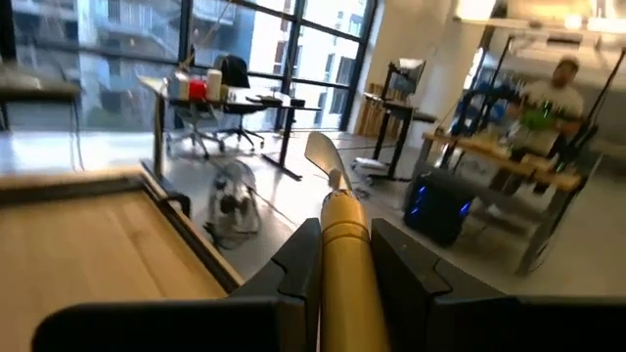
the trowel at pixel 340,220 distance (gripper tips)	1 cm.
